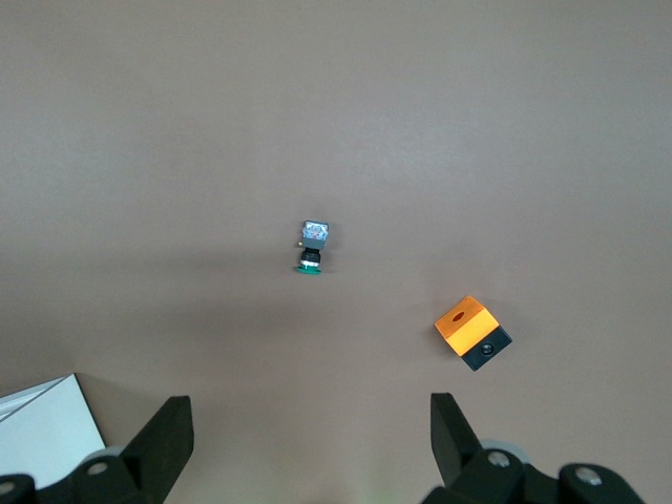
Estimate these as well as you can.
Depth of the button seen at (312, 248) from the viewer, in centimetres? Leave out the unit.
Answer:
60
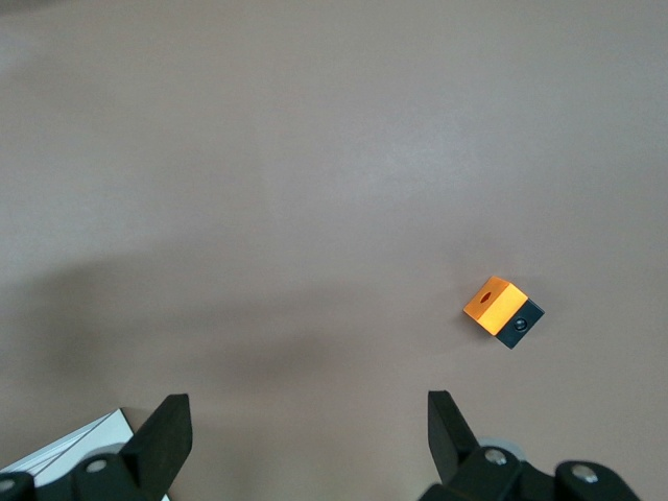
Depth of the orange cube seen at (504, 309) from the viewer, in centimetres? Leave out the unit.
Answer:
56
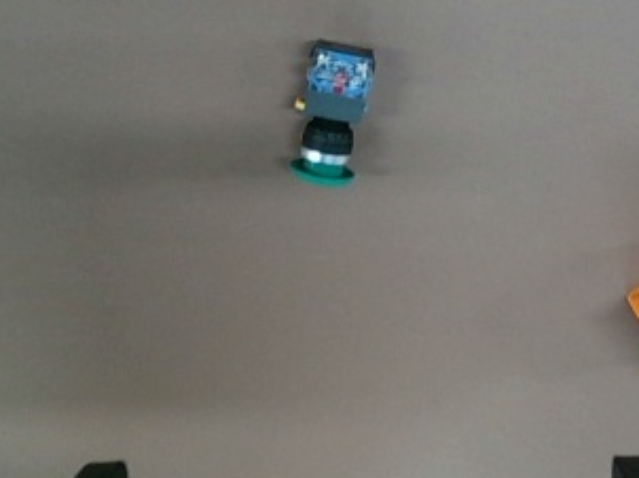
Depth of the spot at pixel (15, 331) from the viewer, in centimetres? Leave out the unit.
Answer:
56
